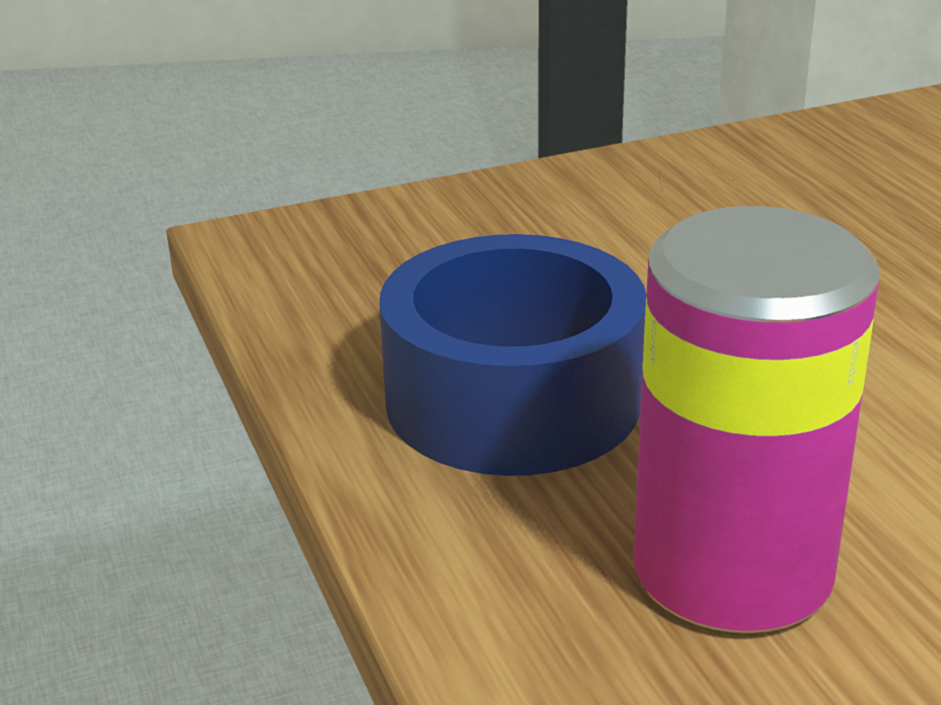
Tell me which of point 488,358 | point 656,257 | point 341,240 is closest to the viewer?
point 656,257

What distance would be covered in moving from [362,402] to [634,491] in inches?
4.70

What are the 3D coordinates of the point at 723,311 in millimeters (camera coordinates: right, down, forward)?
(69, -11, 392)

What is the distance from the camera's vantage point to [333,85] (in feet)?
9.001

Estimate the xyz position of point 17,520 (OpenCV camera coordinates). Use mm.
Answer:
(-513, 190, 1617)

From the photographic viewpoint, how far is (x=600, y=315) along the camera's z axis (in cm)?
56.6

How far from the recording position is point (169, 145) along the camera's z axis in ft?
8.251

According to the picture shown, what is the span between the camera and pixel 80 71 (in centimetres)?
284.1

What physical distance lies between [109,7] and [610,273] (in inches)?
96.76

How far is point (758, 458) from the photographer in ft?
1.354

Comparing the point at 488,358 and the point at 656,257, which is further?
the point at 488,358

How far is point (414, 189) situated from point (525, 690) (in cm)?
36.1

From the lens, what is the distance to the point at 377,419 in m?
0.561

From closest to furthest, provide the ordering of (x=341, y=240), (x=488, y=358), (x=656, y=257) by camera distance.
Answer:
(x=656, y=257)
(x=488, y=358)
(x=341, y=240)

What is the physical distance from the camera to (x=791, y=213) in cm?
43.3

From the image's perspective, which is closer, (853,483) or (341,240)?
(853,483)

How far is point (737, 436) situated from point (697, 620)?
73mm

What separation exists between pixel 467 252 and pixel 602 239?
5.13 inches

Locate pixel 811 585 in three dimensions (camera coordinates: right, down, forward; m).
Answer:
(0.106, 0.073, 0.446)

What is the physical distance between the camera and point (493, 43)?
2903 mm

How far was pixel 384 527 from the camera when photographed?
503mm

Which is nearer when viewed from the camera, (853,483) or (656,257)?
(656,257)

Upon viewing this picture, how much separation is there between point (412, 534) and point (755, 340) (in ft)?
0.526
